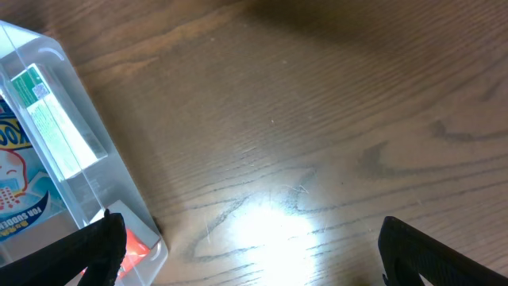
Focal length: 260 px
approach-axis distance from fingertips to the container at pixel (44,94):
19.1 cm
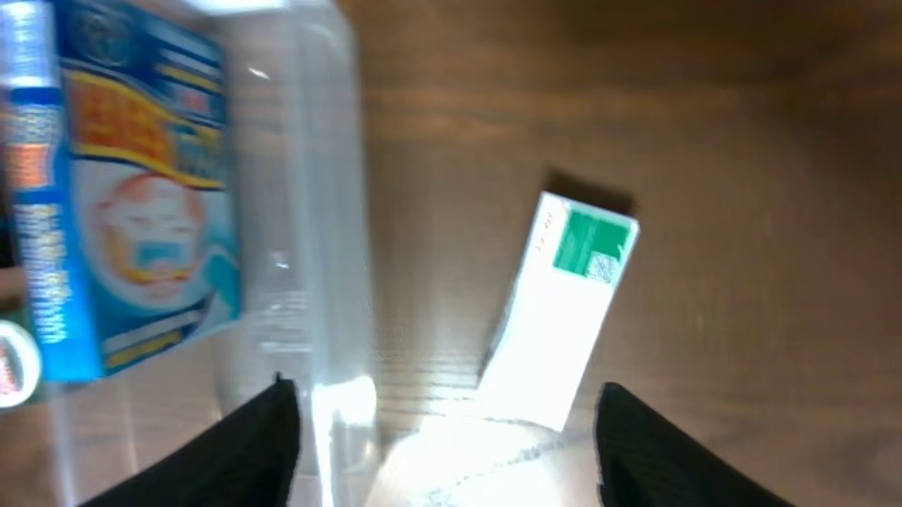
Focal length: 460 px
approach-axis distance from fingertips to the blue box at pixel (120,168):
13.1 cm
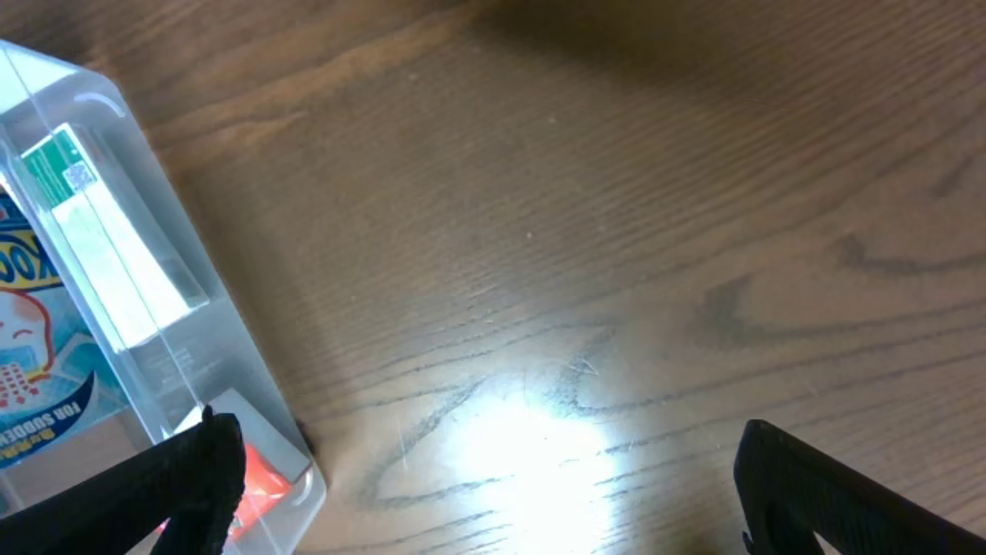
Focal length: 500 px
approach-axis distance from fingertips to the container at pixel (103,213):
18.7 cm
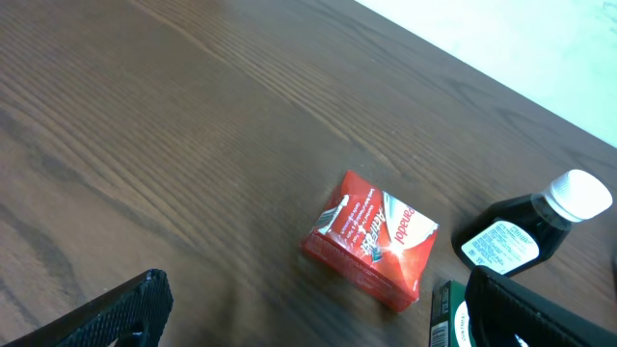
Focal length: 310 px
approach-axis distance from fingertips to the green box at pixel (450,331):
6.7 cm
